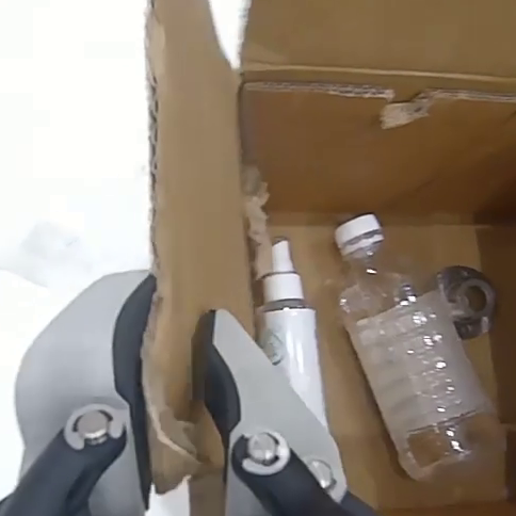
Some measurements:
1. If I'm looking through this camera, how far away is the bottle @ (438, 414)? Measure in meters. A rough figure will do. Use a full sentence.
From the viewpoint of this photo, the bottle @ (438, 414) is 0.32 m away.
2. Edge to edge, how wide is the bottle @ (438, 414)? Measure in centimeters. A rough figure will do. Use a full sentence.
Measured across, the bottle @ (438, 414) comes to 6 cm.
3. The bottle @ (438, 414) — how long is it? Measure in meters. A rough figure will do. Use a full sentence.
Tip to tip, the bottle @ (438, 414) measures about 0.22 m.
